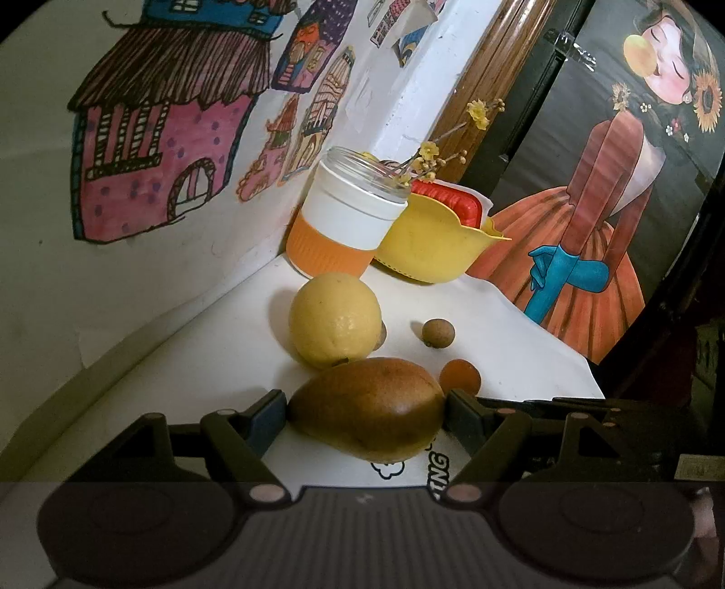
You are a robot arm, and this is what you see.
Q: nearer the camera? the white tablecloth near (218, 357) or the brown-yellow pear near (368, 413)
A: That's the brown-yellow pear.
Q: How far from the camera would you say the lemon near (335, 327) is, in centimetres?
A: Roughly 18.0 centimetres.
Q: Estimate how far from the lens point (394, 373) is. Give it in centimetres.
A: Roughly 14.3 centimetres from the viewpoint.
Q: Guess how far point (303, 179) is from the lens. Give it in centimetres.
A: About 24.4 centimetres from the camera.
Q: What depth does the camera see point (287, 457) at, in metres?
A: Somewhere near 0.144 metres.
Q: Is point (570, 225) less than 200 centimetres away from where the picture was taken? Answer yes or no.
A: Yes
